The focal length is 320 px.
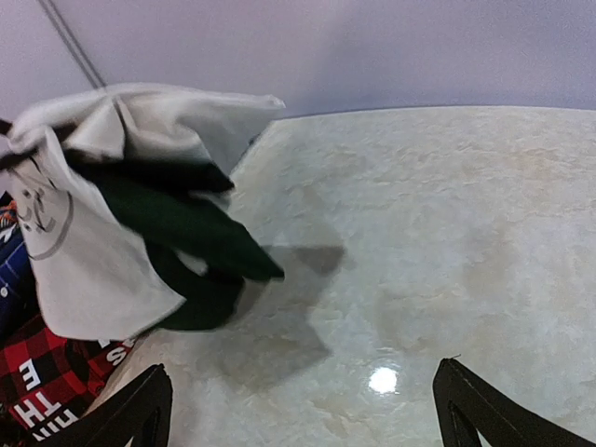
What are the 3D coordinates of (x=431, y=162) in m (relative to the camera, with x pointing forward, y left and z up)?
(0.421, -0.188, 0.085)

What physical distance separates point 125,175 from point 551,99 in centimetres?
63.4

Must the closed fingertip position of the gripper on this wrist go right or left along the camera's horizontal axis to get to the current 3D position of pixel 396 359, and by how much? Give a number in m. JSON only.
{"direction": "right", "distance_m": 0.091}

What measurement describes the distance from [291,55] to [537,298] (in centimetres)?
53.2

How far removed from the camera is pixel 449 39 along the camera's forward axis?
412mm

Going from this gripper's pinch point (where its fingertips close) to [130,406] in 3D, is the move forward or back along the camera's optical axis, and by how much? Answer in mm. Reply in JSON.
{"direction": "back", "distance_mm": 26}

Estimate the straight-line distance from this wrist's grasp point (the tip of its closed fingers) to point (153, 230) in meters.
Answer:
0.125

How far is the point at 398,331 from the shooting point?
292mm

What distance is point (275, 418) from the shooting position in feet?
0.892

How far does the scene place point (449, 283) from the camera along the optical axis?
0.305 metres

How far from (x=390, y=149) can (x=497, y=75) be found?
0.242 m

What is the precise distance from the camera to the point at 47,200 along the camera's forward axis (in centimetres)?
17.5

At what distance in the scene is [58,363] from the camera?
290 millimetres

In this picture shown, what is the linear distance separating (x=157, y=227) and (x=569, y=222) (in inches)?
16.69

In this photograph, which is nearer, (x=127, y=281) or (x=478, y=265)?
(x=127, y=281)

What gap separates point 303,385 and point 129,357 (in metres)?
0.253

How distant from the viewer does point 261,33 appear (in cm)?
50.1

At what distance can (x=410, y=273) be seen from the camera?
329 millimetres

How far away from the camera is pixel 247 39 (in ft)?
1.690

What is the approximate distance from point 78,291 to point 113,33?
2.150ft

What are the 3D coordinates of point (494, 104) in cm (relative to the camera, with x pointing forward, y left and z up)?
(46.9, -35.0, 21.0)

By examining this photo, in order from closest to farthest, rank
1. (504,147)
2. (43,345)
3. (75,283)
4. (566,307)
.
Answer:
(75,283) < (566,307) < (43,345) < (504,147)

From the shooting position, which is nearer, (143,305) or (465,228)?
(143,305)

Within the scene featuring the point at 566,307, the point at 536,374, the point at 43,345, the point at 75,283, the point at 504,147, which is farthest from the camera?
the point at 504,147

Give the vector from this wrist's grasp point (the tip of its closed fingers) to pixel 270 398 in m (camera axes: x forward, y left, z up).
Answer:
(0.194, 0.030, -0.125)

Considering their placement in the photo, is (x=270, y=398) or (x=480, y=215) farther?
(x=480, y=215)

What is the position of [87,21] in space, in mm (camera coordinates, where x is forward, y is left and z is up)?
(529, 502, 473)
